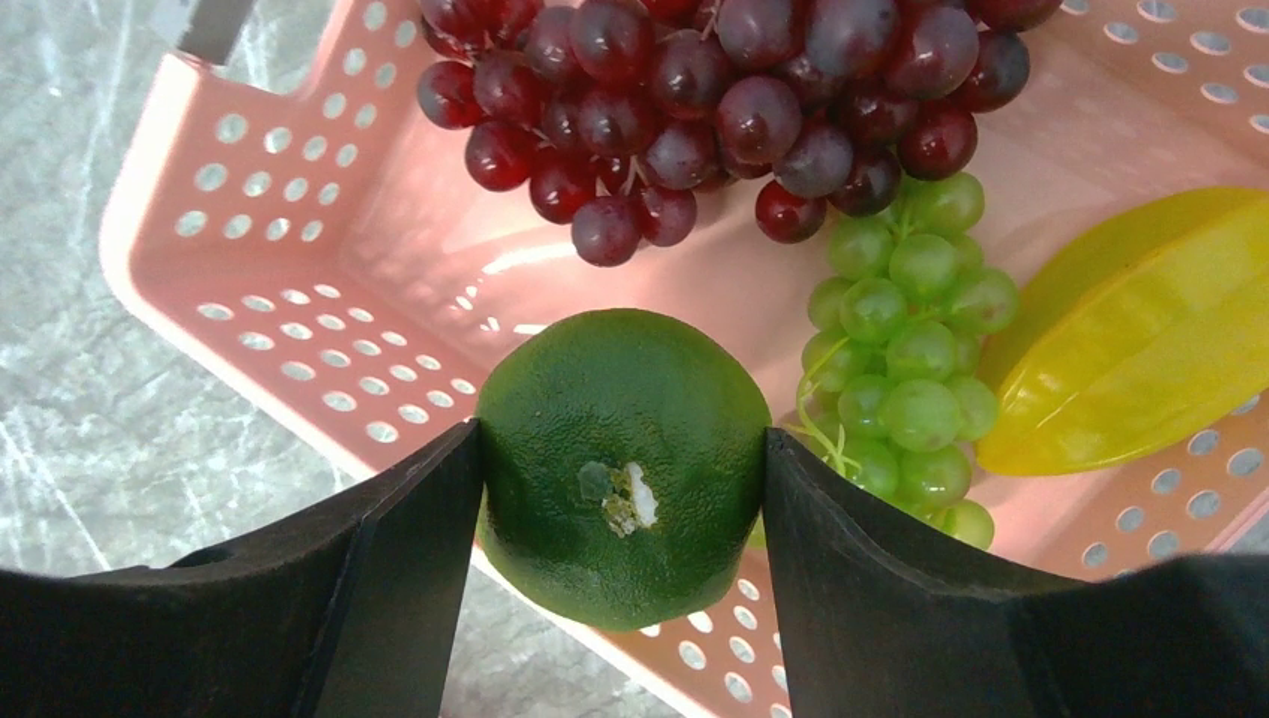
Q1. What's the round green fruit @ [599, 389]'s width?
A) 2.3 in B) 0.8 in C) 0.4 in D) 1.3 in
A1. A)

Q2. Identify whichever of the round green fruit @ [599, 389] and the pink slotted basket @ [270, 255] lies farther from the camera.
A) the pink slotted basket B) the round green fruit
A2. A)

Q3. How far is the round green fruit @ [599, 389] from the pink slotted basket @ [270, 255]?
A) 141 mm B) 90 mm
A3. A)

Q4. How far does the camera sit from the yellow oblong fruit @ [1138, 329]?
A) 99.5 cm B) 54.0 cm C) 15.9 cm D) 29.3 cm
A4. C)

